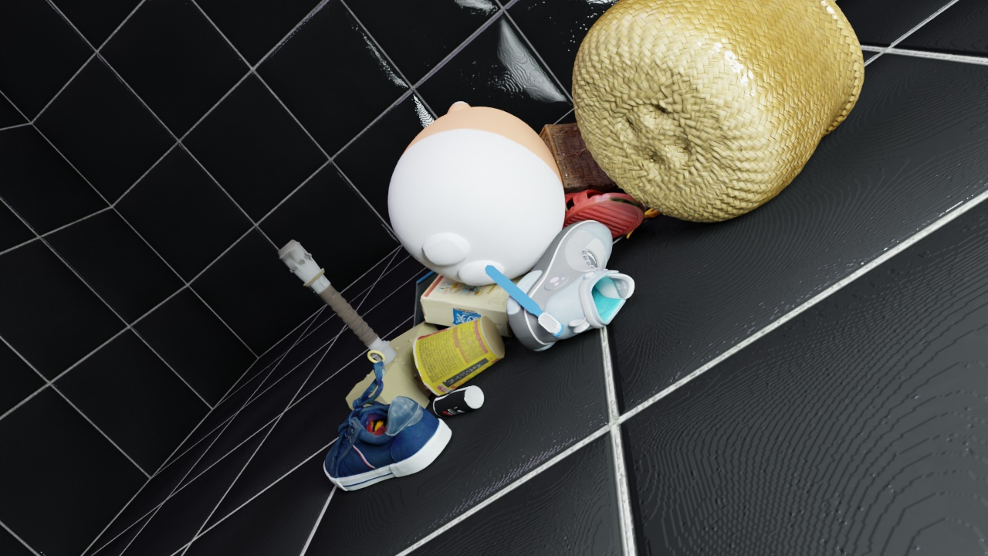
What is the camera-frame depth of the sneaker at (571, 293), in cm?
94.7
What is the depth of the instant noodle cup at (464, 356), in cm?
105.3
